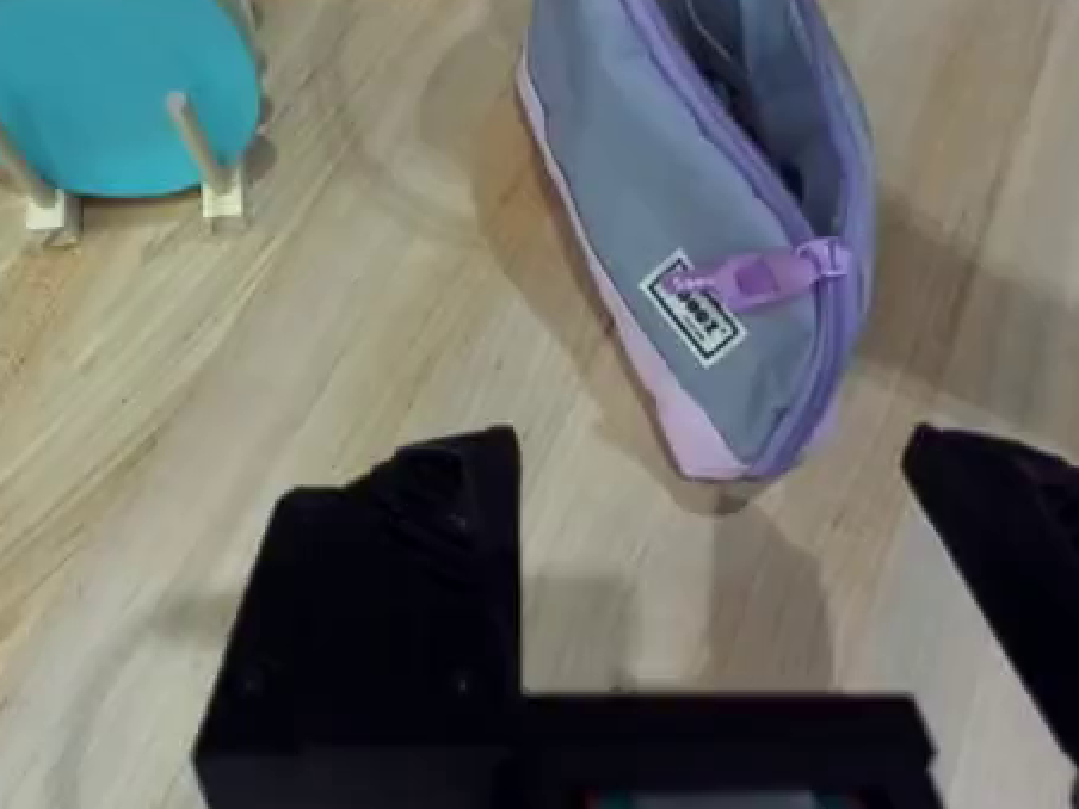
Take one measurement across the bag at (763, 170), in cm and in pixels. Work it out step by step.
True span ≈ 10.5 cm
Opposite edges: (583, 246), (865, 128)
Span in pixels = √((865 − 583)² + (246 − 128)²) = 306 px
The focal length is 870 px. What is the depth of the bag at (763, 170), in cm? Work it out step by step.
Distance = focal length × true span ÷ span in pixels = 870 × 10.5 ÷ 306 = 29.9 cm
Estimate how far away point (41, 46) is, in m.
0.292
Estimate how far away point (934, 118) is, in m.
0.412
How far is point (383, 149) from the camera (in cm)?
38.3
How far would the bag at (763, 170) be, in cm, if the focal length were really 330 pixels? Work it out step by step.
Distance = focal length × true span ÷ span in pixels = 330 × 10.5 ÷ 306 = 11.3 cm
